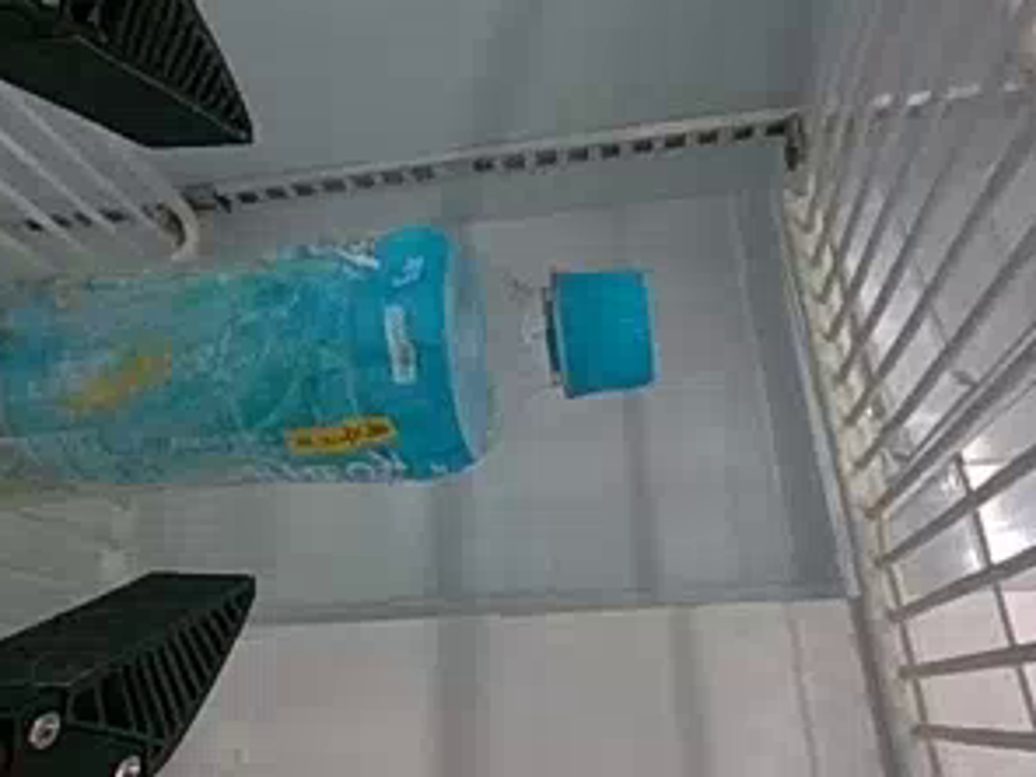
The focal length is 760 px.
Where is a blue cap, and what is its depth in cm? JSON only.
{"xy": [600, 299], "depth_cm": 17.7}
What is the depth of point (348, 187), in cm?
35.1
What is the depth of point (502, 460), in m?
0.328
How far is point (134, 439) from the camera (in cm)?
17.6
